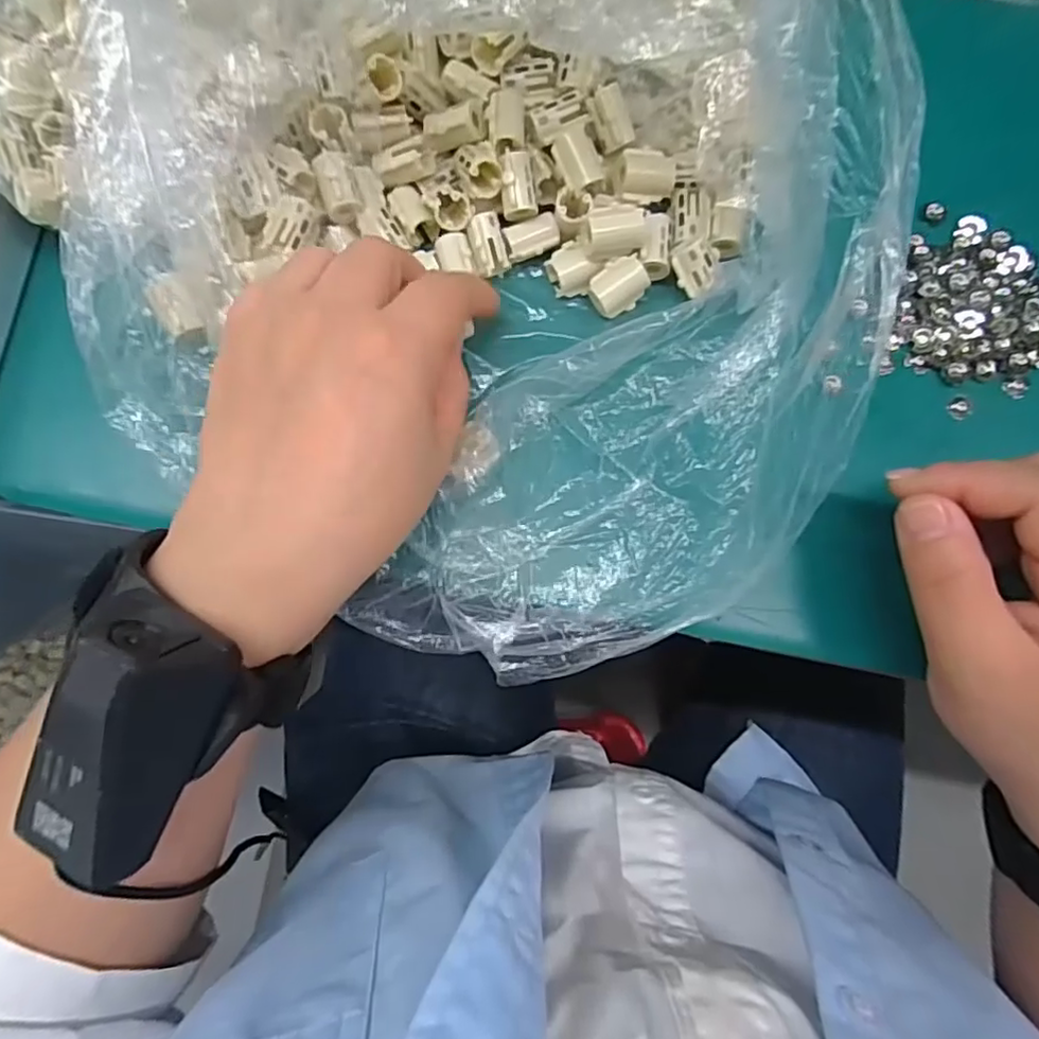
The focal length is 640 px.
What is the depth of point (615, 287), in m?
0.248
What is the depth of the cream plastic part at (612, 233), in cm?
24.8
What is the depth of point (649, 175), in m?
0.248
